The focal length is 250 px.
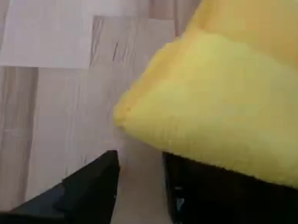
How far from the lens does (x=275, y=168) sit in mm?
69

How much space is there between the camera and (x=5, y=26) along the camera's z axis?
0.120 metres

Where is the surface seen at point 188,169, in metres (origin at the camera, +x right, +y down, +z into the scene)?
(0.018, 0.026, 0.111)

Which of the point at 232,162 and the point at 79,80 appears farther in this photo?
the point at 79,80

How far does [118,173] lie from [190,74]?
49 millimetres

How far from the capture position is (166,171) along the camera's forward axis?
0.368 feet

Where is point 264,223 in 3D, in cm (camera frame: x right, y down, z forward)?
(3.6, 3.4, 7.4)

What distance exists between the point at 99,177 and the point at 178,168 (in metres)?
0.045

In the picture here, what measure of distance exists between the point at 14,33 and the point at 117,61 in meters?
0.051

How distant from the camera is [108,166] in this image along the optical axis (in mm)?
88

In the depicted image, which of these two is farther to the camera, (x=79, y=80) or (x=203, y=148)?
(x=79, y=80)

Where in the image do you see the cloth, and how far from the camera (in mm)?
(263, 112), 77 mm

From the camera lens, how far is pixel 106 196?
84 millimetres

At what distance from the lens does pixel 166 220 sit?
0.351ft

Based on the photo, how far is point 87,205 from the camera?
68mm

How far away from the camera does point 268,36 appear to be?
0.092 meters

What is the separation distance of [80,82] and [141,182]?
0.177 ft
